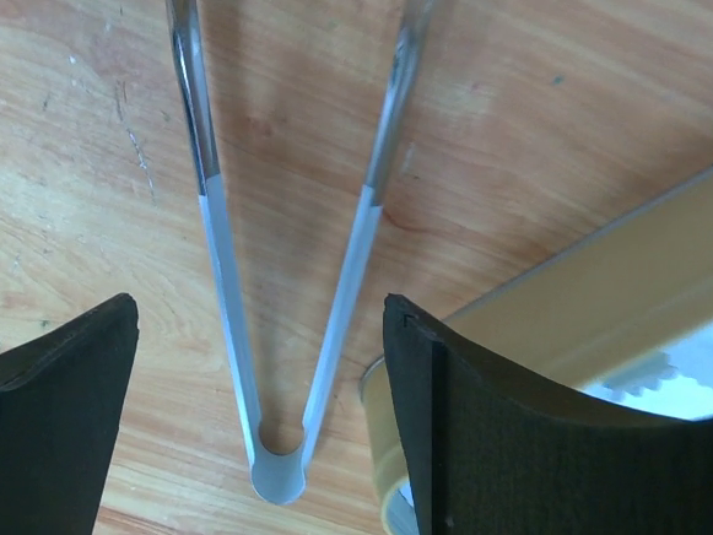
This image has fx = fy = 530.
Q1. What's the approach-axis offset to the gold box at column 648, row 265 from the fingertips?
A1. 14 millimetres

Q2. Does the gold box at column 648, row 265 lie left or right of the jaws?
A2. Right

